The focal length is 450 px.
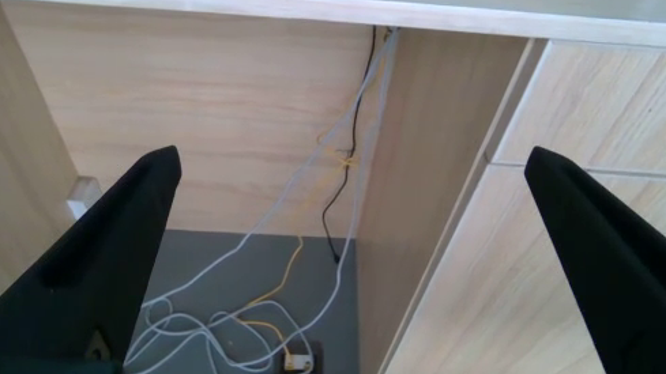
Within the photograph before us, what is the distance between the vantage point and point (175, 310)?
1179 millimetres

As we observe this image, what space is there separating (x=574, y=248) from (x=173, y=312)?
120.4 centimetres

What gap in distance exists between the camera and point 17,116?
90.9 cm

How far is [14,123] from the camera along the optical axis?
2.956 feet

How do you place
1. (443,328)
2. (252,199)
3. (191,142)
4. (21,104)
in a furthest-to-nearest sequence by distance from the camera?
1. (252,199)
2. (191,142)
3. (21,104)
4. (443,328)

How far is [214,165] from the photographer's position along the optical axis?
1140 millimetres

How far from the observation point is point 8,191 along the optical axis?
2.956 feet

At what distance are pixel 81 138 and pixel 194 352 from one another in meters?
0.590

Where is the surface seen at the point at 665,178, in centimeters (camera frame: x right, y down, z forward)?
(27.5, -0.7, 38.1)

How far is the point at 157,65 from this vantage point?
93.6 cm

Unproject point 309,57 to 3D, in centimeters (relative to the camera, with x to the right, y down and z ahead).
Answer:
(-4.6, -25.9, 91.2)

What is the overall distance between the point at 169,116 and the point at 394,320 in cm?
66.2

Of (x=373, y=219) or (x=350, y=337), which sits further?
(x=350, y=337)

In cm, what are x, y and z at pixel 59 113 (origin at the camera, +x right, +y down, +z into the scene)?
(-62.7, -16.8, 103.0)

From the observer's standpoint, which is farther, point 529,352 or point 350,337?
point 350,337

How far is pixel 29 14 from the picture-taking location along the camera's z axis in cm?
85.8

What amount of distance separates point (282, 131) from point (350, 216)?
33.9cm

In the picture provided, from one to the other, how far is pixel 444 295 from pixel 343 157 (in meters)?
0.542

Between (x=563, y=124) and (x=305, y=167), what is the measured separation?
780 mm

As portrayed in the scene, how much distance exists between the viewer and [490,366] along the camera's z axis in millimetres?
772

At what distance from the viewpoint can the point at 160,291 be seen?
3.972ft

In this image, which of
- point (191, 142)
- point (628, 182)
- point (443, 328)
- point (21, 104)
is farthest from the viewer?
point (191, 142)

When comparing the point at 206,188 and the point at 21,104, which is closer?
the point at 21,104
